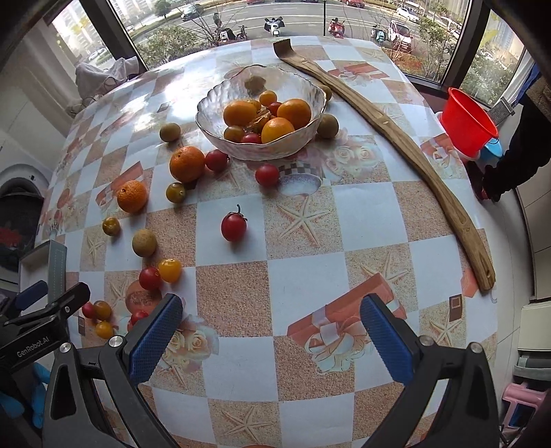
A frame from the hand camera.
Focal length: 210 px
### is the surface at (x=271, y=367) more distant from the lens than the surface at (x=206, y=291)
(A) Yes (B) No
B

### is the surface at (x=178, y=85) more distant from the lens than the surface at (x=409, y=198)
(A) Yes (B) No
A

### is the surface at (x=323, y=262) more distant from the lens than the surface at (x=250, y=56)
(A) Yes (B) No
B

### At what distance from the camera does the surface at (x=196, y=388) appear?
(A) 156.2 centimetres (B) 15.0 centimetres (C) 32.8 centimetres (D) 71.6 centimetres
B

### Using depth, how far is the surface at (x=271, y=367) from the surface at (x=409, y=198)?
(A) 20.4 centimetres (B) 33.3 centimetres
A

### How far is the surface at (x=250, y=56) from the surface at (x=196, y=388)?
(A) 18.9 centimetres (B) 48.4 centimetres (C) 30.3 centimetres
B

